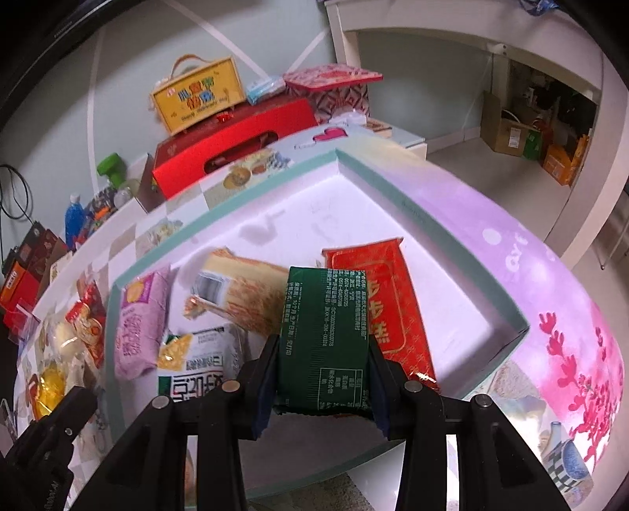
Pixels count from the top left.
Question: What's the depth of point (276,310) in this frame (centimeters)? Roughly is fine. Tell me briefly.
Answer: Close to 14 cm.

Question: How far away does point (234,434) sit from the point where this was shot (centimeters)? Roughly is fine. Tell me briefly.
Answer: Maybe 6 cm.

Question: What is the distance between point (248,282) and point (435,377), measured point to point (centimeters)? Roughly is fine. Answer in a sentence.
Answer: It comes to 12 cm.

Question: How far is point (234,434) to point (299,359) (centimeters)? Roughly is fine. Tell me briefly.
Answer: Roughly 5 cm in a straight line.

Question: Is point (399,423) less than 9.8 cm from the camera?
Answer: Yes.

Question: Estimate how far point (399,423) lies from point (276,310) in the physical scene. (in centimeters) Roughly is fine. Answer in a sentence.
Answer: The distance is about 9 cm.

Question: What's the distance to point (299,359) from the camera position (centimeters)? Roughly is fine. Answer in a sentence.
Answer: I'd say 10 cm.

Question: Point (435,377) or point (248,282): which one is farther away from the camera? Tell me briefly.
Answer: Point (248,282).

